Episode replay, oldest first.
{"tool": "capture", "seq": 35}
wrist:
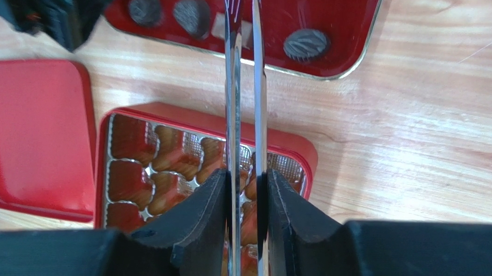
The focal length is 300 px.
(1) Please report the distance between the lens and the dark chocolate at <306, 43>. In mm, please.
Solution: The depth is 233 mm.
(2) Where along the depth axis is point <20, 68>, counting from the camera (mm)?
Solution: 345 mm, roughly.
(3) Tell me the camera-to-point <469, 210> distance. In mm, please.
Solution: Point <469, 210> sits about 237 mm away.
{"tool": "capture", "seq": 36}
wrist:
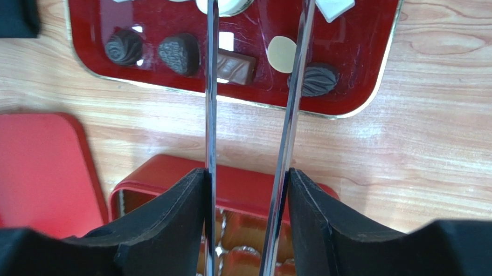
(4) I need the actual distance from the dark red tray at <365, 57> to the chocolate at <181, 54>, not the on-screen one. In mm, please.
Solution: The distance is about 134 mm.
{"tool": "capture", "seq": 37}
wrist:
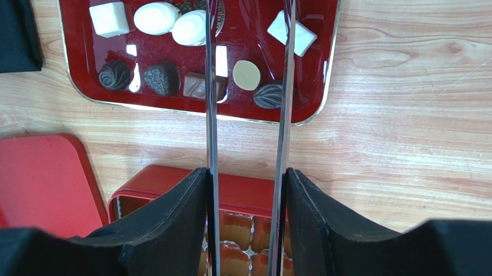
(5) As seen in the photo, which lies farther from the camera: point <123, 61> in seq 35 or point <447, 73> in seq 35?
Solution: Farther: point <123, 61> in seq 35
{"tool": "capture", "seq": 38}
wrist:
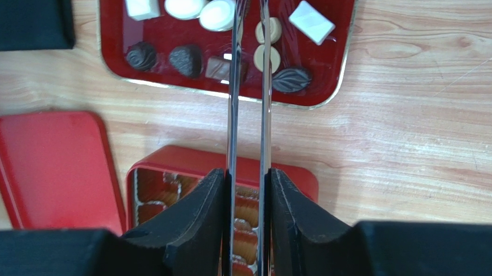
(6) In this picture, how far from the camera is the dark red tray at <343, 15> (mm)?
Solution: Close to 256 mm.
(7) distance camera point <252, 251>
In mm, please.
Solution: It's about 297 mm away.
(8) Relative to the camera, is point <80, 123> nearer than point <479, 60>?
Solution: Nope.
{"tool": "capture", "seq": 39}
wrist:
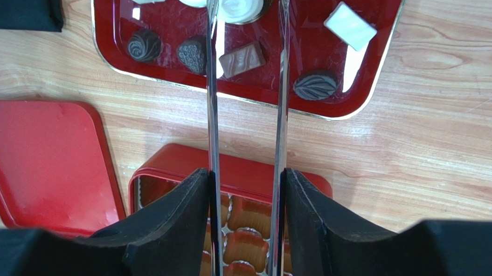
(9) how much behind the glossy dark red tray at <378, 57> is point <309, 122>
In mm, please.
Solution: by 46 mm
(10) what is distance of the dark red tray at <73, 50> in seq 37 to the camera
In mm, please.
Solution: Its depth is about 281 mm.
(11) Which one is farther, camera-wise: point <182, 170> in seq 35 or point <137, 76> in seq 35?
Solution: Looks like point <137, 76> in seq 35.
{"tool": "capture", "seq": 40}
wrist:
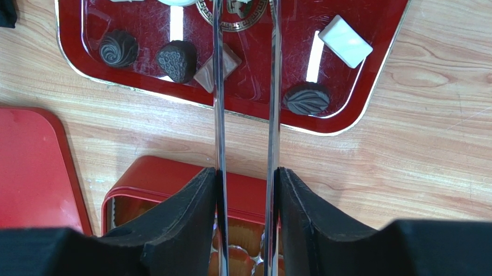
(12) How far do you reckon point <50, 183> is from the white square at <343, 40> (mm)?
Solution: About 308 mm apart.
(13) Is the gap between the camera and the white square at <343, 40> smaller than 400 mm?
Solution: Yep.
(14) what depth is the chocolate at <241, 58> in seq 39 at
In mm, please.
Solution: The chocolate at <241, 58> in seq 39 sits about 246 mm away.
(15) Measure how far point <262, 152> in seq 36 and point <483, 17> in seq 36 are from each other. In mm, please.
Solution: Close to 177 mm.
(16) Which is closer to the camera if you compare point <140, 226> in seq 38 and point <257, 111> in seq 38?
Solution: Should be point <140, 226> in seq 38.
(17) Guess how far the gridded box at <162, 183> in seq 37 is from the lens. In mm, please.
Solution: The depth is 281 mm.
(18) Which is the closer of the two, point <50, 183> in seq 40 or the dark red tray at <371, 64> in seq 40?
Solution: The dark red tray at <371, 64> in seq 40 is nearer the lens.
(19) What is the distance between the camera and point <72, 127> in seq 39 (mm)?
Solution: The camera is 328 mm from point <72, 127> in seq 39.
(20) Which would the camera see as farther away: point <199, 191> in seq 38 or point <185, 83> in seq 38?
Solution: Point <185, 83> in seq 38, by depth.
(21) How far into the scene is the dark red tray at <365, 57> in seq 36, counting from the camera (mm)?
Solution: Looks like 212 mm.
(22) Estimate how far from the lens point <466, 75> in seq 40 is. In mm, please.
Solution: 232 mm or so.
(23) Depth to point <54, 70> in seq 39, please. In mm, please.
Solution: 307 mm from the camera.
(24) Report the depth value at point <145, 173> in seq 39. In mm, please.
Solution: Maybe 258 mm.
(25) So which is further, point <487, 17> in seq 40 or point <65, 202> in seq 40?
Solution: Point <65, 202> in seq 40 is deeper.
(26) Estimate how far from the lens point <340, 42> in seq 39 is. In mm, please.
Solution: Somewhere near 238 mm.
